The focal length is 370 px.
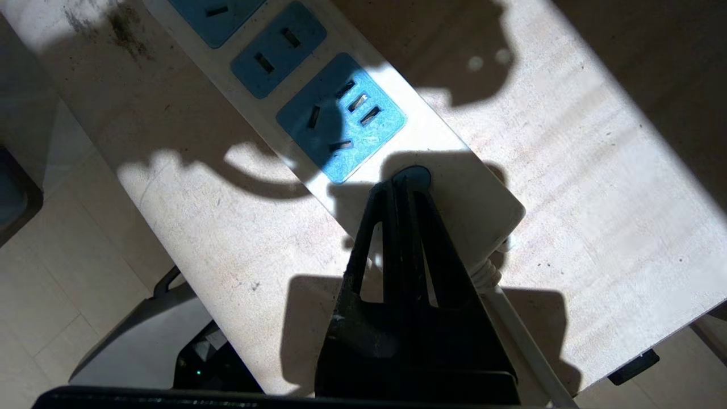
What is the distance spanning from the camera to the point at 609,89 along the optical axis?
0.495ft

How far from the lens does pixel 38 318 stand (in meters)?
1.102

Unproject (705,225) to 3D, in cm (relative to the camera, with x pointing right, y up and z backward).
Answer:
(14.2, -0.7, -15.0)

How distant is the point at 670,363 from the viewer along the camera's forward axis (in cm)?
81.1

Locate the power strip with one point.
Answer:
[454,187]

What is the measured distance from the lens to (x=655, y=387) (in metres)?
0.815

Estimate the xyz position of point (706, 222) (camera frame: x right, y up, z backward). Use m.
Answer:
(0.143, -0.007, -0.150)

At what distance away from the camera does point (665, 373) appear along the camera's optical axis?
2.662 ft

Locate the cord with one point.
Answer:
(522, 336)

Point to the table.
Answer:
(193, 238)

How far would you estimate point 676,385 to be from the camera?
80.9cm

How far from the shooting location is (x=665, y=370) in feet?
2.665

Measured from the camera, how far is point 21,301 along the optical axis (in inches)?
43.43
